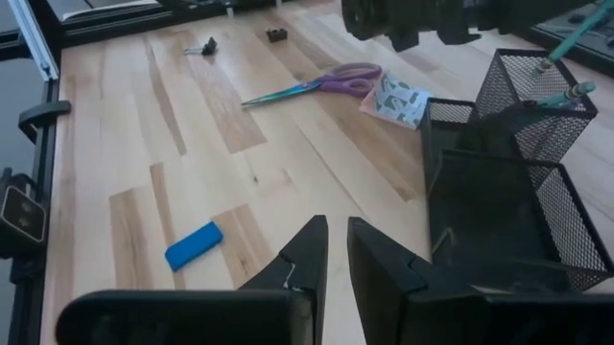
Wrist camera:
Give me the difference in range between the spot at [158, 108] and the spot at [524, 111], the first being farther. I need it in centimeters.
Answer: 17.5 cm
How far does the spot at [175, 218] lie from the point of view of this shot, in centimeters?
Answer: 30.0 cm
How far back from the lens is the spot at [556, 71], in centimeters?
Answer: 28.3 cm
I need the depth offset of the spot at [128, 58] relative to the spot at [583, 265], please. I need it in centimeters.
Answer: 29.2 cm
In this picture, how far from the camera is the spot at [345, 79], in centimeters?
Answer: 44.4 cm
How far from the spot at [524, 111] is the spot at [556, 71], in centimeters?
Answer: 8.2 cm
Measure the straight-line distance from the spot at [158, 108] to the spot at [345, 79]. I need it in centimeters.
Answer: 26.2 cm
